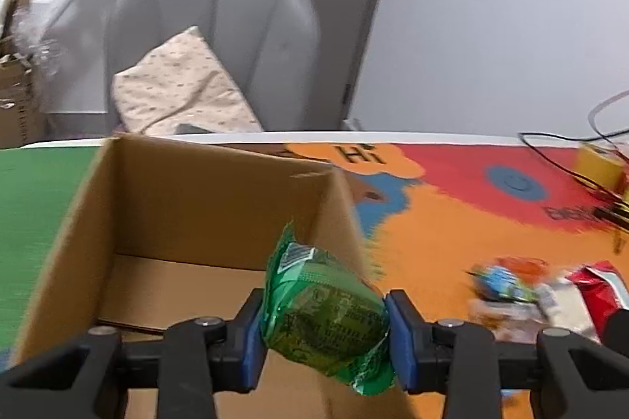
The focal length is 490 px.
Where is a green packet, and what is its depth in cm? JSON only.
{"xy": [326, 317], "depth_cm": 13.1}
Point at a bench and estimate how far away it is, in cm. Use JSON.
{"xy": [440, 233], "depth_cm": 48.3}
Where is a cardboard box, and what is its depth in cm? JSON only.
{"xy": [205, 226], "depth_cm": 33.9}
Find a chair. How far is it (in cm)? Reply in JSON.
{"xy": [218, 38], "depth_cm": 107.2}
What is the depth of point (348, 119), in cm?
237.3
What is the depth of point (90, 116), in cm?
184.2
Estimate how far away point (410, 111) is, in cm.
189.5
